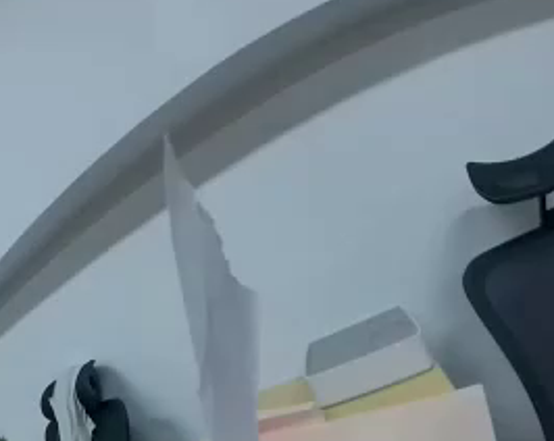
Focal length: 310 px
**For the spot at (44, 206) and the spot at (26, 425), which is farther from the camera?
(A) the spot at (26, 425)
(B) the spot at (44, 206)**
A

**Order the spot at (292, 414) and the spot at (115, 365) by distance to the camera: which is closest?
(A) the spot at (292, 414)
(B) the spot at (115, 365)**
A

**Tell me the distance between the camera and the spot at (13, 283).
(A) 0.626 metres
(B) 0.998 metres**
B

**Give me the direct distance from the spot at (292, 414) to the spot at (26, 425).
(A) 1.469 metres
(B) 0.688 metres**
A

**Is the spot at (411, 290) more distant from the camera than 2 metres?
(A) Yes
(B) No**
B

